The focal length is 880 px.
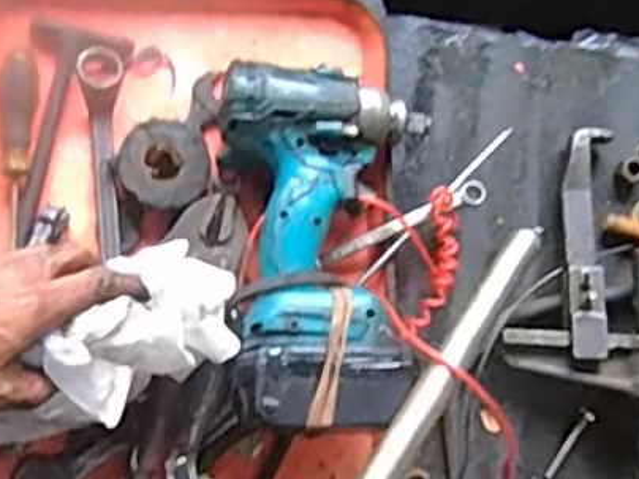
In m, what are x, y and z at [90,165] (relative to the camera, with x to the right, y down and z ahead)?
(-0.162, -0.053, 0.625)

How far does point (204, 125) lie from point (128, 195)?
0.08 meters

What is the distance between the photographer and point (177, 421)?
1.956 ft

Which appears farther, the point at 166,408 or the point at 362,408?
the point at 166,408

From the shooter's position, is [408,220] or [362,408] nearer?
[362,408]

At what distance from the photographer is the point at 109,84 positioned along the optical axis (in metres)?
0.63

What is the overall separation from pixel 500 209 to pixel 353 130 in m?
0.15

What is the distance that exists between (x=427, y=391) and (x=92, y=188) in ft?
0.90

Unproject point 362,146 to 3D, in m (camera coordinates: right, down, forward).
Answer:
(0.030, -0.065, 0.611)

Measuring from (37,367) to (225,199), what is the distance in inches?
7.20

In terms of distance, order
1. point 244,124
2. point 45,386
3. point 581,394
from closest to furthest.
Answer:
point 45,386 → point 244,124 → point 581,394

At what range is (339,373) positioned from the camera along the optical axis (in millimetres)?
541

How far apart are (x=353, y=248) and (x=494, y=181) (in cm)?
12.8

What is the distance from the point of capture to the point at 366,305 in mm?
564

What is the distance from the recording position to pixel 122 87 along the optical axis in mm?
629

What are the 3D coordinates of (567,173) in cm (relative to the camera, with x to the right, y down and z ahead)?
(18.8, -5.1, 67.1)

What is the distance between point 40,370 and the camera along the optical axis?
50.7 cm

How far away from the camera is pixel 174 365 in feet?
1.75

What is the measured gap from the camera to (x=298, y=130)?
0.60 metres

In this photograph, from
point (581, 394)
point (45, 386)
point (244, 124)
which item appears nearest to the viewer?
point (45, 386)

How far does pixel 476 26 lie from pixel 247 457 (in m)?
0.37

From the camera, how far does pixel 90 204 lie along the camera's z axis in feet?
2.05
